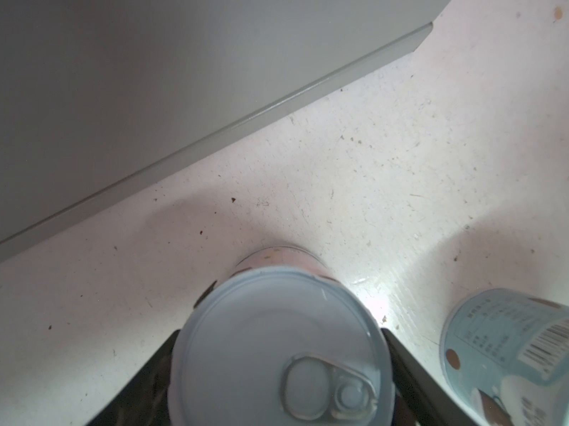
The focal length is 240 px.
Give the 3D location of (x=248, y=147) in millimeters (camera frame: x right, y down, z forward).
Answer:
(-23, -38, 147)

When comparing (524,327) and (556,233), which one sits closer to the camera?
(524,327)

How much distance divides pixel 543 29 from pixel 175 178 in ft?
0.832

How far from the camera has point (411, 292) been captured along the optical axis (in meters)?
0.152

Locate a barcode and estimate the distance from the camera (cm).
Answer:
(544, 347), 10.5 cm

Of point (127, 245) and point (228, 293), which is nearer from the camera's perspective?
point (228, 293)

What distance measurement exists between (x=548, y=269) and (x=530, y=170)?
60mm

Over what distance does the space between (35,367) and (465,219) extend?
275mm

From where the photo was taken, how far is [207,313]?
0.078 metres

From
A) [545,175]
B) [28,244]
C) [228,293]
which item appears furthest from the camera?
[545,175]

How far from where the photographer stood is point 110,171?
10.9 centimetres

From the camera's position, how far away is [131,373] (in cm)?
14.3

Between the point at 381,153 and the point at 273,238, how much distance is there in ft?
0.276

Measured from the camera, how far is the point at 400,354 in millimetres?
79

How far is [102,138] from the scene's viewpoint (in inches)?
3.31

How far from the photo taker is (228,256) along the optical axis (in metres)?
0.146

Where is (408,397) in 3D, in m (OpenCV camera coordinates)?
(0.035, 0.049, 0.070)

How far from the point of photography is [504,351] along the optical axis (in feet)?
0.381
